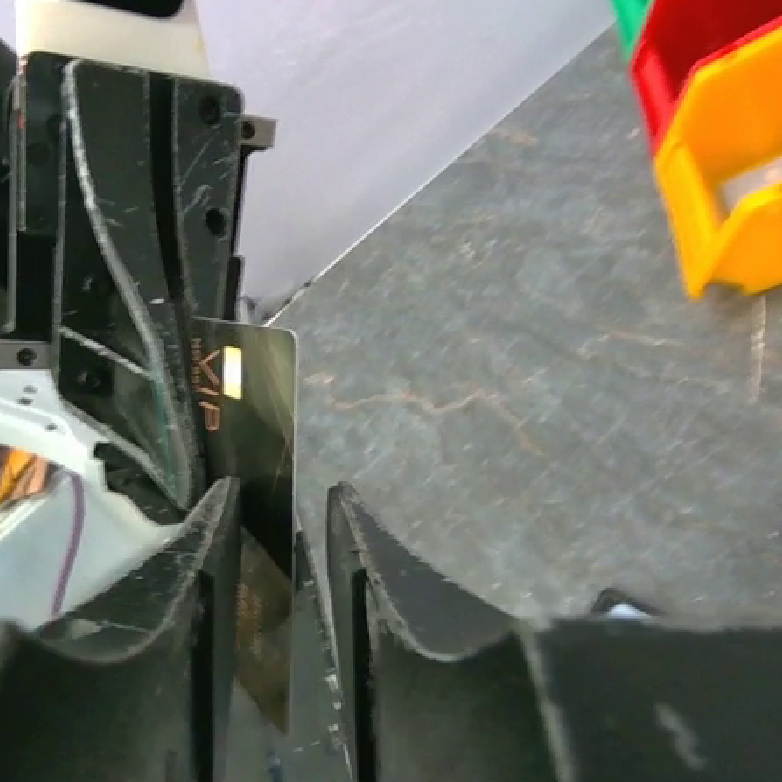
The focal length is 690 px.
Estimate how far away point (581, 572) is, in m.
0.374
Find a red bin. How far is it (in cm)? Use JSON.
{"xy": [693, 27], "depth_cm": 47.3}
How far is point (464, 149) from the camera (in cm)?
73.1
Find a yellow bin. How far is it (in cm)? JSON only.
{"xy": [753, 105], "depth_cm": 39.8}
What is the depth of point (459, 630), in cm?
7.1
